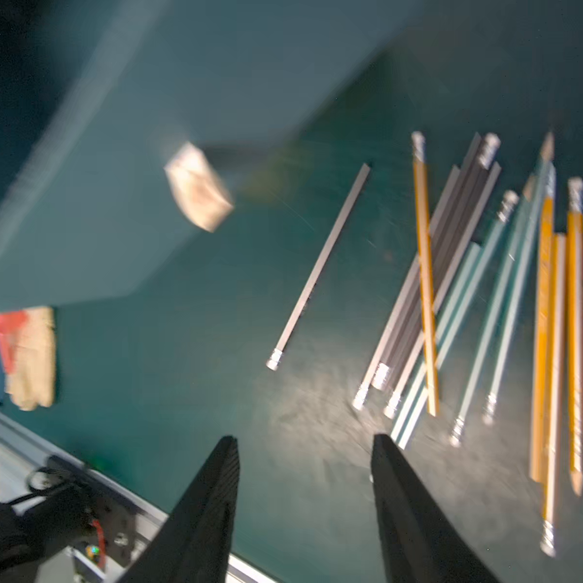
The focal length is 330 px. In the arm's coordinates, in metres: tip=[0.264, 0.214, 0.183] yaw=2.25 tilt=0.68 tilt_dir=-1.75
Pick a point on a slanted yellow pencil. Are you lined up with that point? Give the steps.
Slanted yellow pencil: pixel (424, 252)
Spot straight below the gripper: (414, 359)
Gap right in the image ~ 0.008 m
Gap up in the image ~ 0.076 m
Image right, in the arm's axes = (cos(yaw), sin(yaw)) = (cos(2.25), sin(2.25)) = (-0.628, 0.778)
Image up, in the arm's axes = (-sin(yaw), cos(yaw)) = (-0.778, -0.628)
Move = gap right * image right + gap up * image up = 0.008 * (-0.628, 0.778) + 0.076 * (-0.778, -0.628) = (-0.064, -0.042) m
Target = tip + move = (0.264, 0.214) + (-0.064, -0.042) = (0.200, 0.172) m
Length of the move = sqrt((-0.064)**2 + (-0.042)**2) = 0.077 m
Lined up (within 0.02 m)? 0.077 >= 0.02, so no
